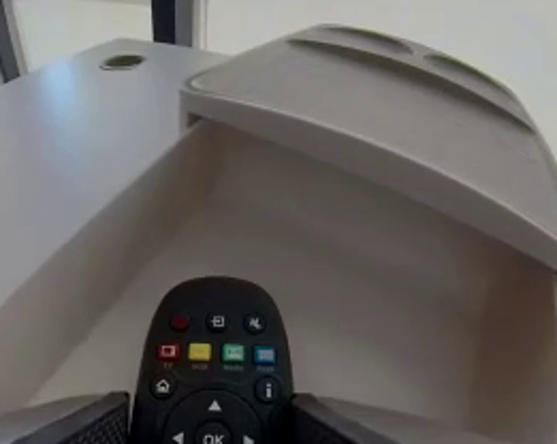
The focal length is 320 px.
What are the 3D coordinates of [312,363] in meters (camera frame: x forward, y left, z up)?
(0.170, -0.021, -0.077)

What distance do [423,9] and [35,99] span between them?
72.3 cm

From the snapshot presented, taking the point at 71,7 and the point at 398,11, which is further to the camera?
the point at 71,7

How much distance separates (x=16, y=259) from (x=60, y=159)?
0.107m

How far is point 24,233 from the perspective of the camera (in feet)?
0.567

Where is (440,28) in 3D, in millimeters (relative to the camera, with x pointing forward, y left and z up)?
(615, -350, 399)

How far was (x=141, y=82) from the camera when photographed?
35.1cm

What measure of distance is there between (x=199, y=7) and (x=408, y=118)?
0.796 metres

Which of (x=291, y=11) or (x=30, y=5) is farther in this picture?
(x=30, y=5)

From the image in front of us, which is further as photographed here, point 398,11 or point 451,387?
point 398,11

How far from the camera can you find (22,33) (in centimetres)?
96.6

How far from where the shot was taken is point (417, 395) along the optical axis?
166mm

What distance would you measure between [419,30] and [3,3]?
1450 millimetres

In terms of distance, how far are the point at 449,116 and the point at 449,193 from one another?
0.242 feet

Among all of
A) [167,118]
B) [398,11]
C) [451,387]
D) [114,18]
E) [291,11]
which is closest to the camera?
[451,387]

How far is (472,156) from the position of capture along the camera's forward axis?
150mm

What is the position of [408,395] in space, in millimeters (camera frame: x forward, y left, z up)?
(165, -76, -95)

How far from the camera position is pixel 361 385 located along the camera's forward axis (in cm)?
16.6

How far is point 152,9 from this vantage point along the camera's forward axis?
68.2cm

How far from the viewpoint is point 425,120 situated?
169 millimetres

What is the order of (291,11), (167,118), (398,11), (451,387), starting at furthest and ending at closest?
(291,11)
(398,11)
(167,118)
(451,387)

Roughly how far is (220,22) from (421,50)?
0.660 meters

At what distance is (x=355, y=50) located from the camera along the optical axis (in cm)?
23.9
